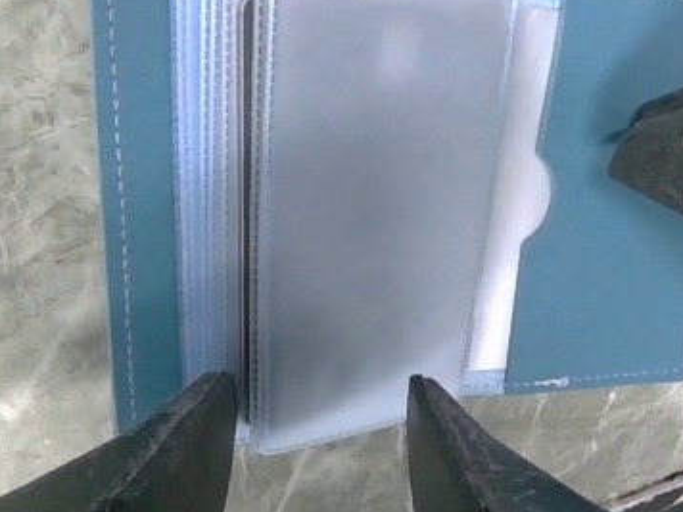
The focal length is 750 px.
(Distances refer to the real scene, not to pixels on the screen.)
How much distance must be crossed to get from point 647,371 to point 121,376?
150 mm

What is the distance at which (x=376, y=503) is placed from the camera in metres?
0.204

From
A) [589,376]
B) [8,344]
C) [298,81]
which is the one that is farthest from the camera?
[589,376]

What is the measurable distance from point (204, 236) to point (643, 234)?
0.119 metres

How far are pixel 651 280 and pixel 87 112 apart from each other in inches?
6.03

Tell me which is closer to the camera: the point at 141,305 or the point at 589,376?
the point at 141,305

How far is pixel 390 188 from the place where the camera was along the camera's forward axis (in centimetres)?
15.2

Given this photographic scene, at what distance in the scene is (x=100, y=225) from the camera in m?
0.156

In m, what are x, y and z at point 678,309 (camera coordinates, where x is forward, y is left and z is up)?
(0.216, -0.098, -0.016)

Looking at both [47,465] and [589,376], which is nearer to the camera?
[47,465]

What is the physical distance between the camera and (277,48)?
13.3cm

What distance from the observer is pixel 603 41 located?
180 millimetres

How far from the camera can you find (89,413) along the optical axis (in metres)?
0.169

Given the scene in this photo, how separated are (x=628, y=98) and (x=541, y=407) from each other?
0.087m

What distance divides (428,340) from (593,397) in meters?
0.077

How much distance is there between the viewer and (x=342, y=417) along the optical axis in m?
0.165

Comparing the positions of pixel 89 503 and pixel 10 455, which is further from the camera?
pixel 10 455

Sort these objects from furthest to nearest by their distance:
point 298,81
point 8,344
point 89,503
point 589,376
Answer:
point 589,376
point 8,344
point 298,81
point 89,503

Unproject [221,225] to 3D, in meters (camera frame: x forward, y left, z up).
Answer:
(0.155, 0.024, 0.006)

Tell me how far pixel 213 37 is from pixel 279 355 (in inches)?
2.51

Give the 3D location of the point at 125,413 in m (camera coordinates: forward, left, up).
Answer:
(0.171, 0.050, -0.036)

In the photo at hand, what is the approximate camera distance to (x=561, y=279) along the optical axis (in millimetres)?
199

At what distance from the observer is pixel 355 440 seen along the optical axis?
0.195 m
